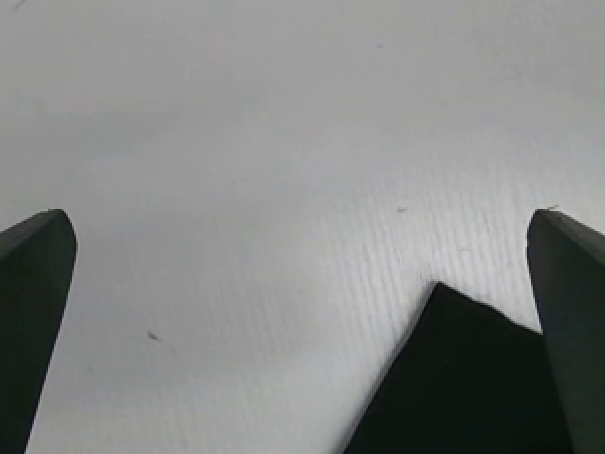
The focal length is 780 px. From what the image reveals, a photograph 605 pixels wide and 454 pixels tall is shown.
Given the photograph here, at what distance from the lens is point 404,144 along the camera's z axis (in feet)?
1.28

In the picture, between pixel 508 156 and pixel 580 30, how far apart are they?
3.07 inches

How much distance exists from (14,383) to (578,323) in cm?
9.0

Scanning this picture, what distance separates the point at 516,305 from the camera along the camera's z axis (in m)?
0.39

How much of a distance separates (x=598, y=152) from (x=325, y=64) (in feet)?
0.48

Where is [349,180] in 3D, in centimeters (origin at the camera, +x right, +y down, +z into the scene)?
(2.3, -2.4, 38.8)

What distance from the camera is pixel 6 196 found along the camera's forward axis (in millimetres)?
377

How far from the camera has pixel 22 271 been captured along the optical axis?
127 millimetres

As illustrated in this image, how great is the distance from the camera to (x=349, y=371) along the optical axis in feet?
1.26

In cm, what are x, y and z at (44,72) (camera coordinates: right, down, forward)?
(-12.8, -7.6, 38.0)

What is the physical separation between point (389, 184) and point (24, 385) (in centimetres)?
27.8

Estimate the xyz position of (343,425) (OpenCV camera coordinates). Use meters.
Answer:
(0.020, 0.093, 0.385)

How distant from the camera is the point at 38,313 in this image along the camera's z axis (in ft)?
0.44

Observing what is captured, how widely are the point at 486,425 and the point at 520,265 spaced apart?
0.257 feet

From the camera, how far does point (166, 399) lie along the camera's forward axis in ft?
1.25

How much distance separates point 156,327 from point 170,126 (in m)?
0.10

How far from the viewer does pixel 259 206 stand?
385 mm

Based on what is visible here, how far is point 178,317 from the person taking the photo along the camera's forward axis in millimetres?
381
